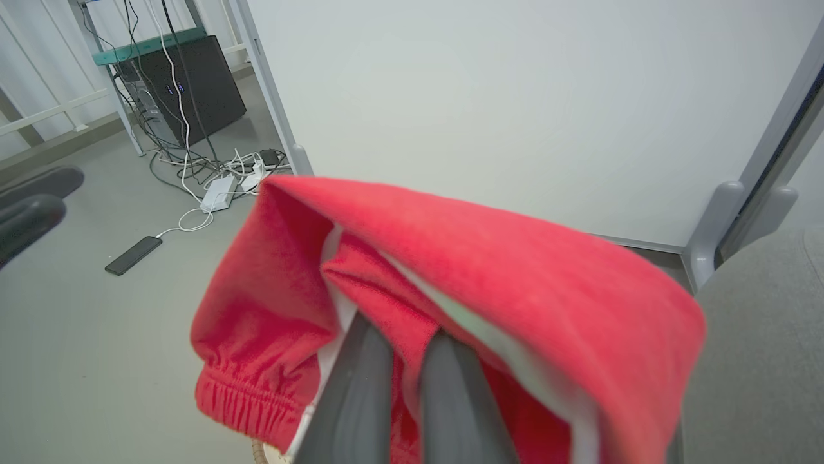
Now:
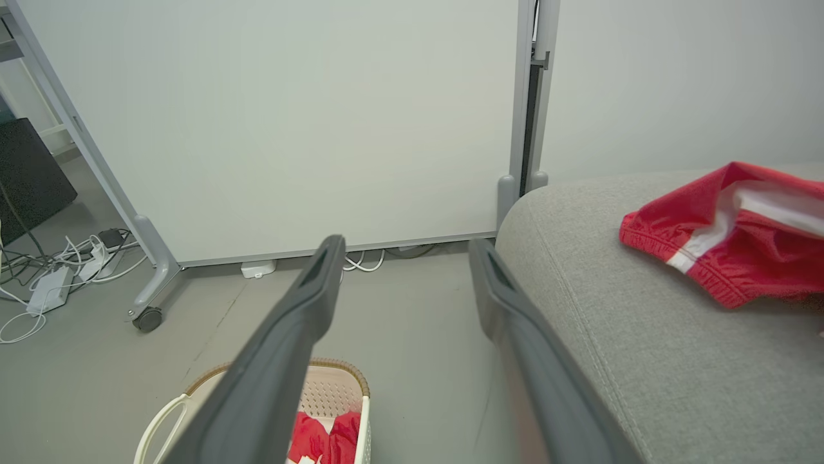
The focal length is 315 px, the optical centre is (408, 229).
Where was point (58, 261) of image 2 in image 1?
[227, 169]
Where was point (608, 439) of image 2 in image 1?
on the gripper
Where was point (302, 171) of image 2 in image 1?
[462, 127]
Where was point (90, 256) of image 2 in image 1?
[251, 170]
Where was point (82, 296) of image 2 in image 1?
[241, 204]
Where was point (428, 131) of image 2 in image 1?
[640, 102]
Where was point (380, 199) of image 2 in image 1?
[543, 176]
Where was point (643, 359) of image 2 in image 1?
out of view
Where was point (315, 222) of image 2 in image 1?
[460, 185]
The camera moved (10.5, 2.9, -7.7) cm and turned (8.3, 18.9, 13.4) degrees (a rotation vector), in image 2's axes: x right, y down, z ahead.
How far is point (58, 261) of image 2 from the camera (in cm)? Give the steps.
In image 1: (227, 169)
Lens distortion: too large to triangulate
Depth ≈ 108.7 cm
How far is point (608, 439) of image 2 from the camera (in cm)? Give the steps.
In image 1: it moves with the camera, so can't triangulate
Depth ≈ 5.1 cm
